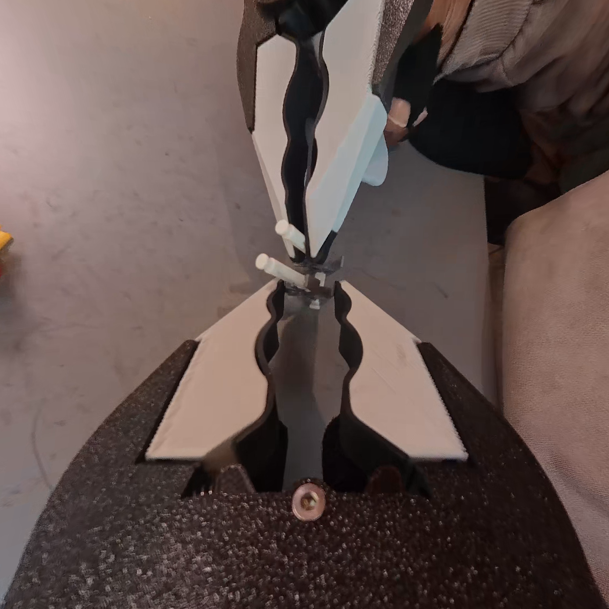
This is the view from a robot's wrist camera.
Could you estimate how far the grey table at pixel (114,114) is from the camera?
Somewhere near 16.1 cm.
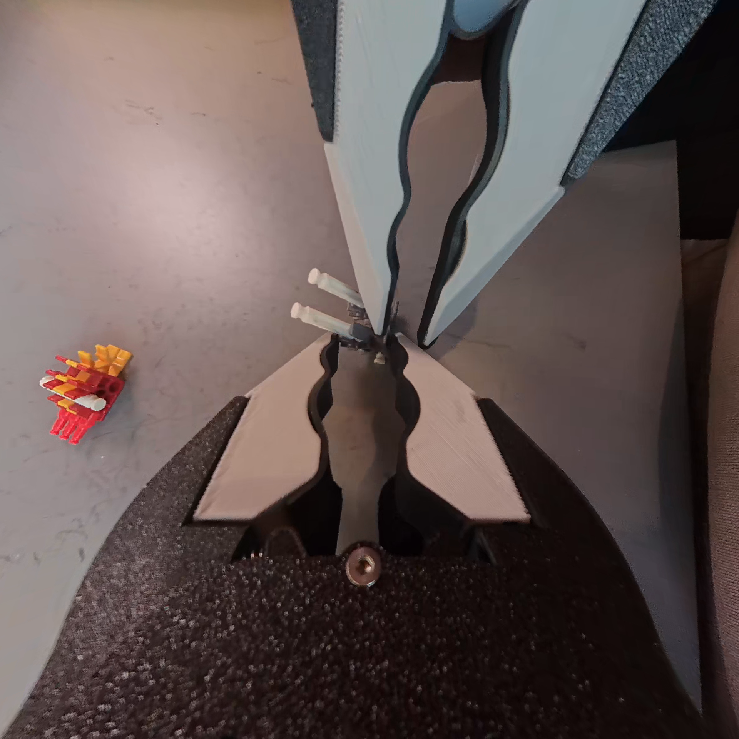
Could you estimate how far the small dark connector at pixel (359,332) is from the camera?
Somewhere near 13.4 cm.
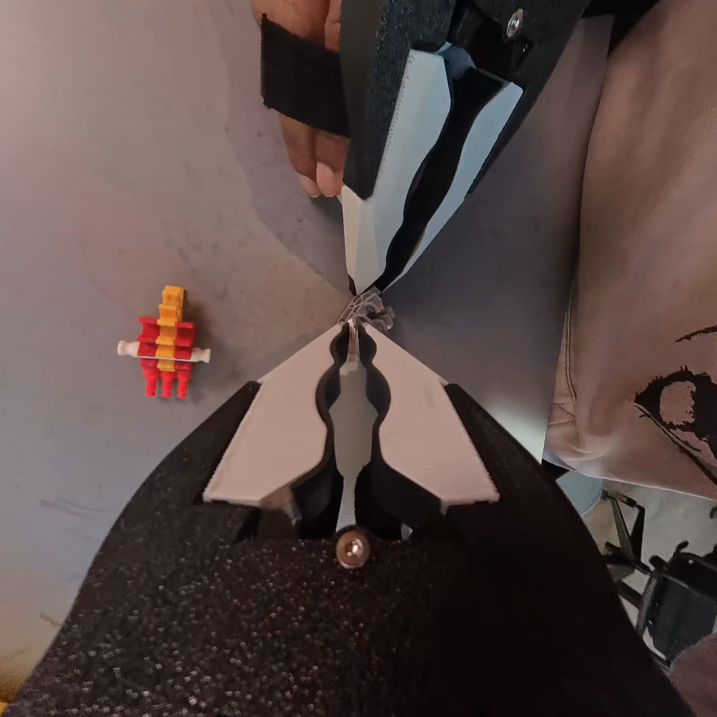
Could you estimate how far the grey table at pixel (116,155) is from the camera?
Somewhere near 12.2 cm.
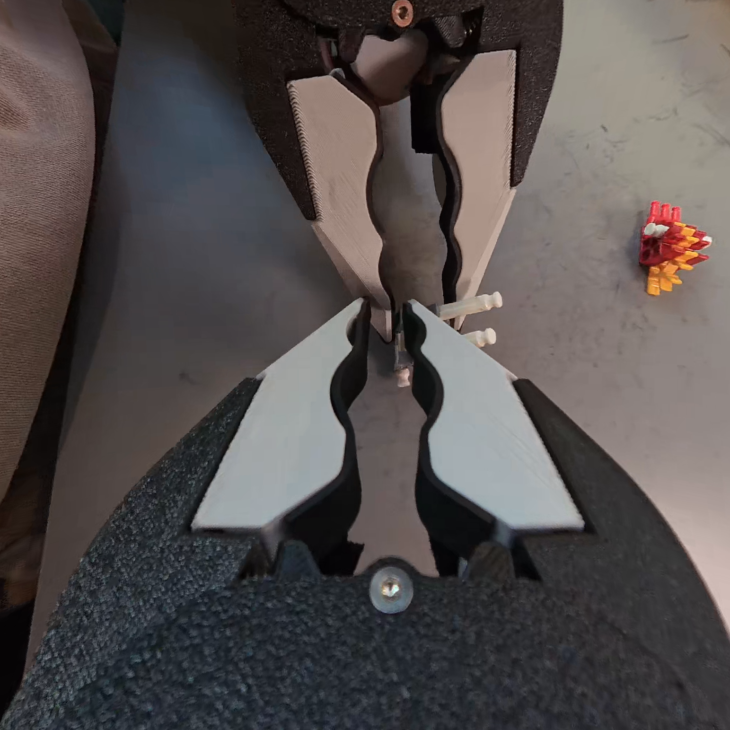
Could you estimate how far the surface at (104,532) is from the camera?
Somewhere near 7.0 cm.
